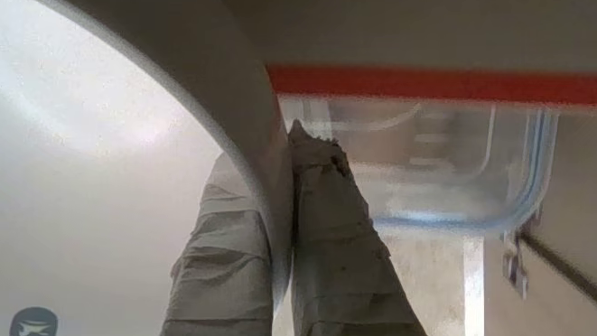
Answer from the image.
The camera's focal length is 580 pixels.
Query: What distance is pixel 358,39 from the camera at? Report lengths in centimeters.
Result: 17.1 centimeters
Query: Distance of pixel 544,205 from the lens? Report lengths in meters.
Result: 0.436 meters
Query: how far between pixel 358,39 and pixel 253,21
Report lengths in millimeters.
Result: 31 millimeters
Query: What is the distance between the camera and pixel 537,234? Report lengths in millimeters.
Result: 450 millimeters
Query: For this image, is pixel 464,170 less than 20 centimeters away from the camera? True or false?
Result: false
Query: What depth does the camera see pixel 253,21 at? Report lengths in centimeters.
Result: 17.3 centimeters
